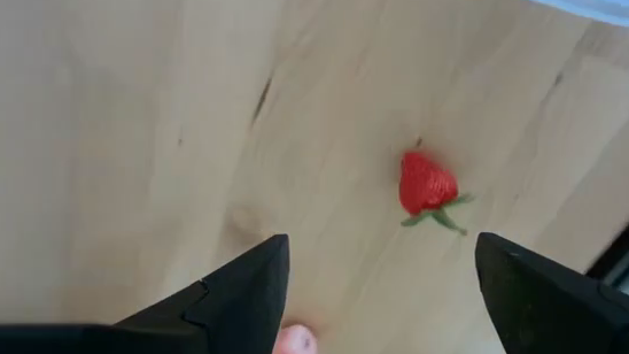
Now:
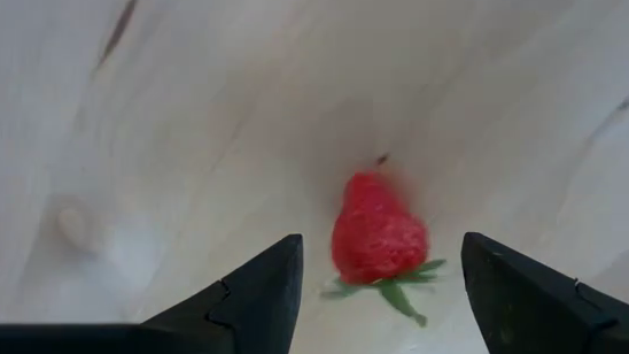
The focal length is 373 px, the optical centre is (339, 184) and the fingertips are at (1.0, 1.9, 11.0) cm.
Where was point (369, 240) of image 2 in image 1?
[419, 186]
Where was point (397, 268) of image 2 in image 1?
[440, 200]
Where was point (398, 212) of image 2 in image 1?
[434, 167]
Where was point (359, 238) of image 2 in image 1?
[414, 186]
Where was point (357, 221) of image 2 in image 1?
[411, 177]
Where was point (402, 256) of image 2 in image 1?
[442, 193]
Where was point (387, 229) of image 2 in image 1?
[430, 180]
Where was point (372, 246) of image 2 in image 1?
[423, 191]
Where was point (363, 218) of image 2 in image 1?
[415, 177]
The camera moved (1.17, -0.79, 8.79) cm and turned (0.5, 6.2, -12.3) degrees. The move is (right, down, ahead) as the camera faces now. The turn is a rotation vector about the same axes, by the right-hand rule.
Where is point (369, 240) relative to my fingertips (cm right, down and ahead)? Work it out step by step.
Match in image 1: (419, 186)
Lens distortion: small
Without the rotation = (419, 186) rotated by (-0.5, -6.2, 12.3) degrees = (375, 202)
Parallax in y = 202 - 240 = -38 px
Pixels from centre = 202 - 184 = 18 px
Depth = (focal length * move down - pixels from centre * move ahead) / parallax = (373 * (-0.79) - 18 * 8.79) / (-38) = (-294.67 - 158.22) / (-38) = -452.89 / (-38) = 11.9 cm
Right of the camera = (x - centre x) * depth / focal length = (369 - 339) * 11.9 / 373 = 1.0 cm
Down from the camera = (y - centre y) * depth / focal length = (240 - 184) * 11.9 / 373 = 1.8 cm
From the fingertips = (right, down, depth) - fingertips = (1.0, 1.8, 11.9) - (1.0, 1.9, 11.0) = (0.0, -0.1, 0.9) cm
Between the fingers? maybe
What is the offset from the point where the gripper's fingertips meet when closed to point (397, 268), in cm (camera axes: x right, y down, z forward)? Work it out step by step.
Match in image 1: (440, 200)
Lens distortion: small
Without the rotation = (440, 200) rotated by (-0.5, -6.2, 12.3) degrees = (392, 219)
Parallax in y = 219 - 268 = -49 px
Pixels from centre = 219 - 184 = 35 px
Depth = (focal length * move down - pixels from centre * move ahead) / parallax = (373 * (-0.79) - 35 * 8.79) / (-49) = (-294.67 - 307.65) / (-49) = -602.32 / (-49) = 12.3 cm
Right of the camera = (x - centre x) * depth / focal length = (397 - 339) * 12.3 / 373 = 1.9 cm
Down from the camera = (y - centre y) * depth / focal length = (268 - 184) * 12.3 / 373 = 2.8 cm
From the fingertips = (right, down, depth) - fingertips = (1.9, 2.8, 12.3) - (1.0, 1.9, 11.0) = (0.9, 0.9, 1.3) cm
Between the fingers? maybe
